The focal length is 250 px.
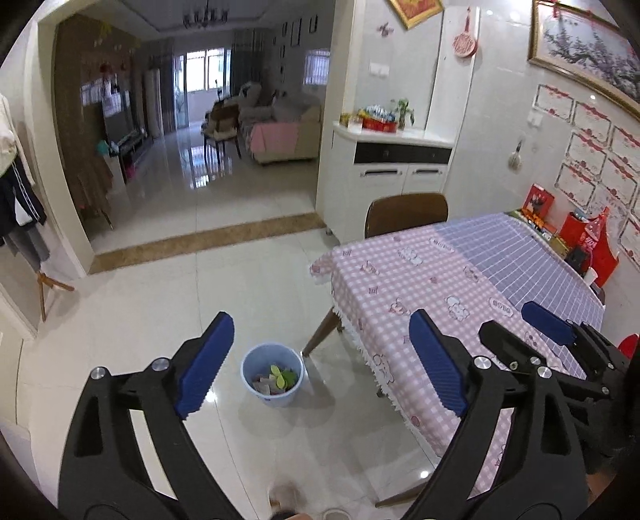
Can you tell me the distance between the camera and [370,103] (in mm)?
1505

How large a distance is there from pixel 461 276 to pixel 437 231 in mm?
236

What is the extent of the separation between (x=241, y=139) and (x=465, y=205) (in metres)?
3.399

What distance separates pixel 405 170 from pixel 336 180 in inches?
19.21

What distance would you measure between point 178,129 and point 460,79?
6.136 metres

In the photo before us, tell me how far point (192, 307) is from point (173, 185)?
1.950m

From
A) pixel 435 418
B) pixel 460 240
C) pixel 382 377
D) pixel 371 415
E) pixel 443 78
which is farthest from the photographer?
pixel 443 78

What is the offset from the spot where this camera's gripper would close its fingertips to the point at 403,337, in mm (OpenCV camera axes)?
(182, 165, 373)

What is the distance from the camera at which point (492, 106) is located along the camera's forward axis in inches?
47.22

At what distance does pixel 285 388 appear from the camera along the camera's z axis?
2.977ft

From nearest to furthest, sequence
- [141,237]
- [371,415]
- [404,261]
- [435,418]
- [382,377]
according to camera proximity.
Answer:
[435,418] → [382,377] → [404,261] → [371,415] → [141,237]

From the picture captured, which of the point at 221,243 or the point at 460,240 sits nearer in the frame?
the point at 460,240

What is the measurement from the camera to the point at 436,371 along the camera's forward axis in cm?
8.7

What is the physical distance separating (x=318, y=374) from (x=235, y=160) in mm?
3091

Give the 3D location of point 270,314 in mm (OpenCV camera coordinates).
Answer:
(-294, 387, 1363)

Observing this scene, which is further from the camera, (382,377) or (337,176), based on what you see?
(337,176)

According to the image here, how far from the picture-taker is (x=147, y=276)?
1439mm

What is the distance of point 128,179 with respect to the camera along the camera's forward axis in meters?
2.695

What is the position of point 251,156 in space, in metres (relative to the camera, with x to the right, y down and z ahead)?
(-1.049, -1.344, 3.392)

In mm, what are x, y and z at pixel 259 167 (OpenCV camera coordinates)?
(-817, -1041, 3058)

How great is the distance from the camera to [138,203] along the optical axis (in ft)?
7.221

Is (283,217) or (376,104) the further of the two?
(283,217)

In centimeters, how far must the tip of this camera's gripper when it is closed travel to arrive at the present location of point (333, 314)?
77.0

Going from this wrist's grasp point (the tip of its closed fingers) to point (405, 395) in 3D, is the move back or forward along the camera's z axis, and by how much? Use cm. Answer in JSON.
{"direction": "forward", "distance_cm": 28.4}

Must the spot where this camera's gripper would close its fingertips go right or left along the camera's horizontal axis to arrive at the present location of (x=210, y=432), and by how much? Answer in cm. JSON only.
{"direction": "left", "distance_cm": 49.7}

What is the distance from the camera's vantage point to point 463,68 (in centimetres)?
126.0

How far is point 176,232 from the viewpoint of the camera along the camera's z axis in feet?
6.121
